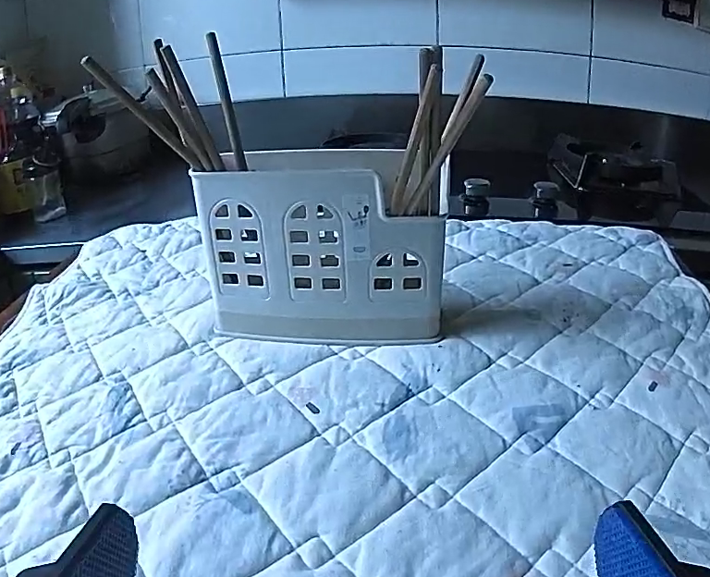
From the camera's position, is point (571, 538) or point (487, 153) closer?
point (571, 538)

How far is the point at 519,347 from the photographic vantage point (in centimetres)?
44.6

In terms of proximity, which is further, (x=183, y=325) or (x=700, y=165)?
(x=700, y=165)

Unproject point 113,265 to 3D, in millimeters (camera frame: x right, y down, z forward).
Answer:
(-287, -32, 637)

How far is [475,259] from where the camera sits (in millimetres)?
604

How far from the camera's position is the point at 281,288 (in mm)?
449

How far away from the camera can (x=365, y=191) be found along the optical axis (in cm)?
40.3

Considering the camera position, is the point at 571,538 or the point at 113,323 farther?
the point at 113,323

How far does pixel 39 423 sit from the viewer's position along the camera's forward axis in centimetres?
37.5

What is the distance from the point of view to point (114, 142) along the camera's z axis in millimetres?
1069

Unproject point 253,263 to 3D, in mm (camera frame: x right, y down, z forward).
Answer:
(-79, -20, 444)

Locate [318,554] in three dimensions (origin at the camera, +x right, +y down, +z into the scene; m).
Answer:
(-0.019, 0.137, 0.271)

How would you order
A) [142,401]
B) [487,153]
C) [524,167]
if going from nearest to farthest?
[142,401] < [524,167] < [487,153]

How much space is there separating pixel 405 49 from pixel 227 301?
0.870 metres

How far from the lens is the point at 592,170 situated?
2.940ft

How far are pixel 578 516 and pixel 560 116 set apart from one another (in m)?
1.025

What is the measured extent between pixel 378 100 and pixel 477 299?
0.764m

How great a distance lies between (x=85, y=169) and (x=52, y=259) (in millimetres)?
331

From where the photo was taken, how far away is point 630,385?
391 mm

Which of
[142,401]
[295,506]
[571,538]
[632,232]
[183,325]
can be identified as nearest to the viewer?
[571,538]

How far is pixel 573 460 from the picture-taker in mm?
326

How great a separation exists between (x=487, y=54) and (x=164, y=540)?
3.667 feet

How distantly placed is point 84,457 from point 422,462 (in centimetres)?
22.5
